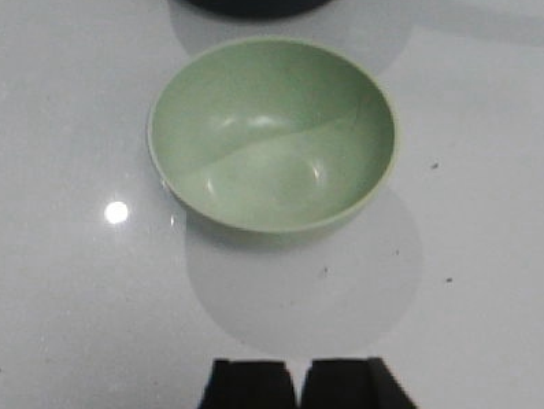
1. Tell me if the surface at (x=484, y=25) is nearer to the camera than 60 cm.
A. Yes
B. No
A
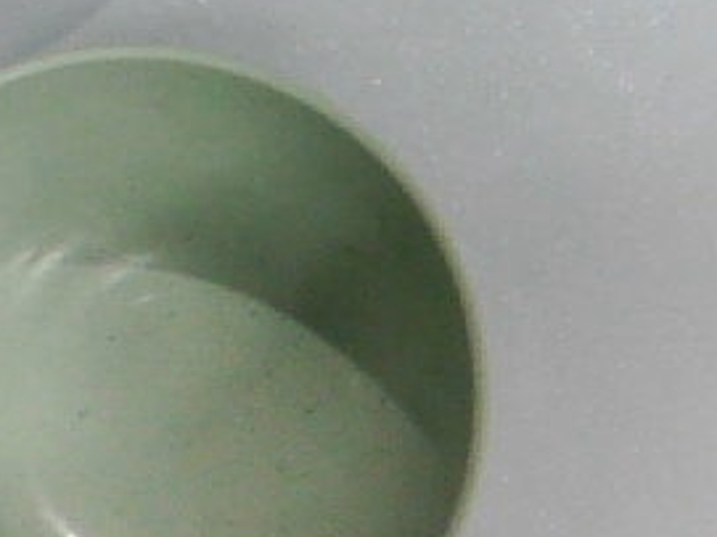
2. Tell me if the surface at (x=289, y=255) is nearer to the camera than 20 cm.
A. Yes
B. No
B
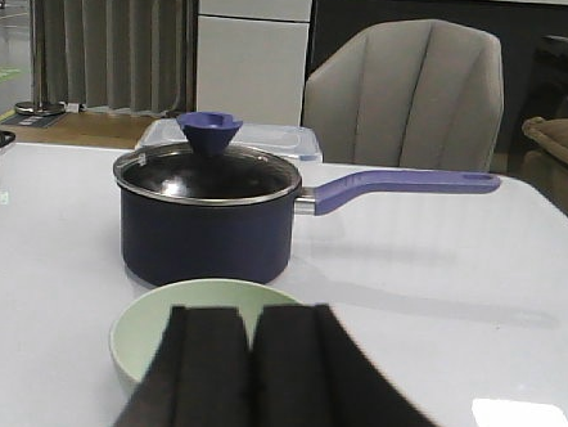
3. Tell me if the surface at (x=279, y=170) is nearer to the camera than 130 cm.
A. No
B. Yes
B
